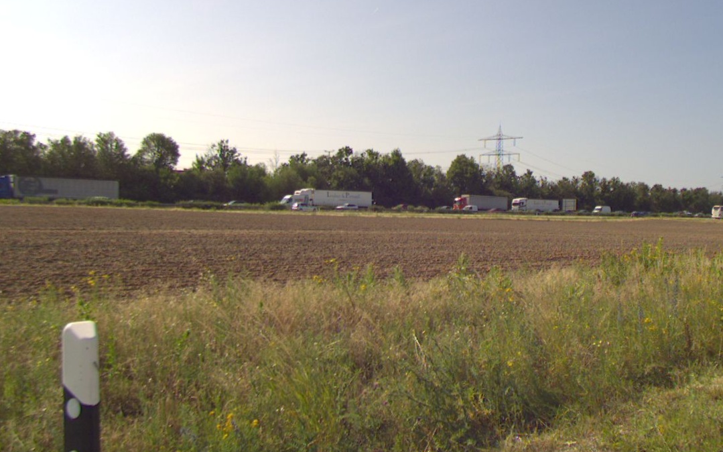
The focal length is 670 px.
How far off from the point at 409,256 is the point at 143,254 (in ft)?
19.2

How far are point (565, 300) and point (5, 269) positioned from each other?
8825 mm

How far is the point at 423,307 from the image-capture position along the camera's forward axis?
7.02m

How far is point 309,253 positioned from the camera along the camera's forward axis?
1539 centimetres

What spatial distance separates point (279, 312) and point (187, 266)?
6061 mm

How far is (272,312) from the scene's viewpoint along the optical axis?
648cm

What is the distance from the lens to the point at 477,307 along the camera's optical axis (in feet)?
22.7

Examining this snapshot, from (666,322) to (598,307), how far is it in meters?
0.91

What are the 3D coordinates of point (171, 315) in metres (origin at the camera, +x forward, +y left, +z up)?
(5.92, 1.64, -0.75)

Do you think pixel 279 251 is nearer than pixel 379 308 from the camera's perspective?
No

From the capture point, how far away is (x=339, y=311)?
6936 millimetres

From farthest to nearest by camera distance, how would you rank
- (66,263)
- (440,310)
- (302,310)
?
(66,263)
(440,310)
(302,310)

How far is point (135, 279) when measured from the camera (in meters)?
10.6

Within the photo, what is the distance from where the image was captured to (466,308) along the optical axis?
7.27 m

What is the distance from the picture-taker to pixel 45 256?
13.1 metres

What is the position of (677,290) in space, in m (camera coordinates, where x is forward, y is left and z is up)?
(8.24, -4.02, -0.78)

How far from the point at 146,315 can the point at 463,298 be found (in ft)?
11.4

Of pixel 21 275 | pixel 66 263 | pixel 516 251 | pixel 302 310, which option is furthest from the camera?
pixel 516 251

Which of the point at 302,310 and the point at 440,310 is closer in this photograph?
the point at 302,310

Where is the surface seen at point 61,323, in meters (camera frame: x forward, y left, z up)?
(5.61, 2.44, -0.76)

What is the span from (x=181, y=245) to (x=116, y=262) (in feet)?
14.8

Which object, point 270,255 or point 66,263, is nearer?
point 66,263

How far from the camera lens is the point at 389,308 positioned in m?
6.94
